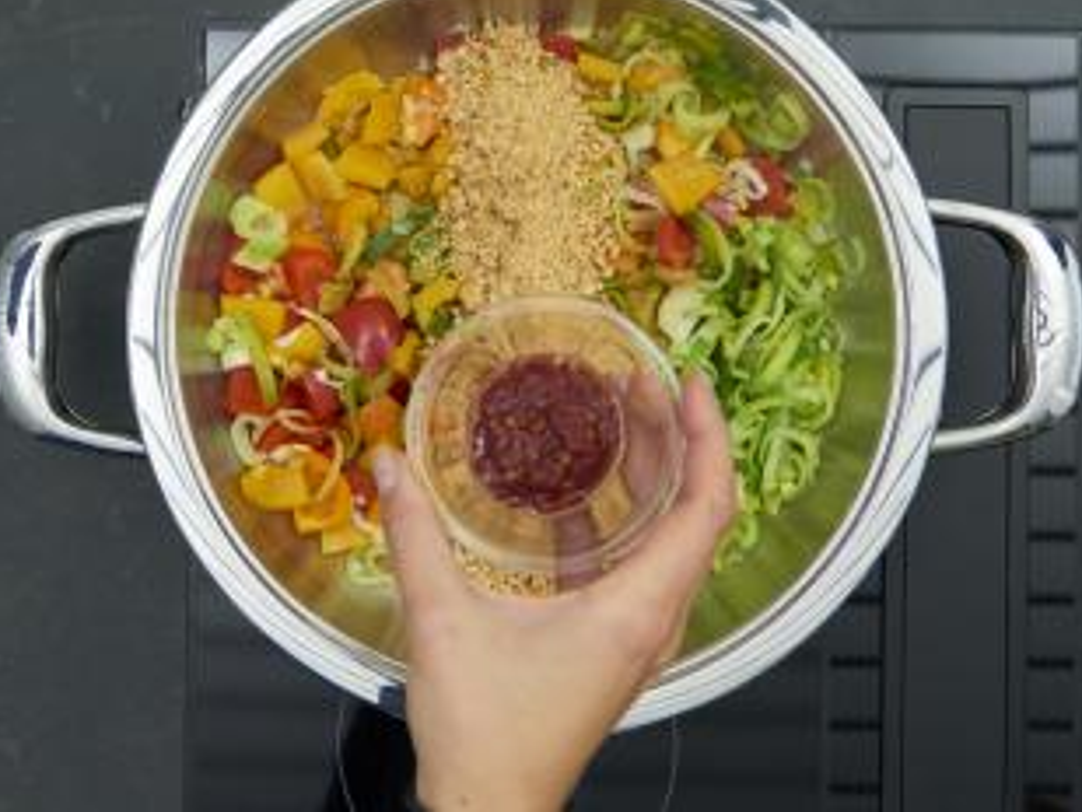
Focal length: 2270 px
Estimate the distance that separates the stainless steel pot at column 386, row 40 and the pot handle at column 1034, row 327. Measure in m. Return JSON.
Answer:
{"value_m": 0.26}
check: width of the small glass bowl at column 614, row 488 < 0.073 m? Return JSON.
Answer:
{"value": false}
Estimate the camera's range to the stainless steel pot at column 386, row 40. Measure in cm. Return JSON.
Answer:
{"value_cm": 86}
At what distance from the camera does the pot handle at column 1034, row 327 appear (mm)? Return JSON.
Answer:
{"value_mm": 808}
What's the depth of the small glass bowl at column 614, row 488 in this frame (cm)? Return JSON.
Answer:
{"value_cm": 84}
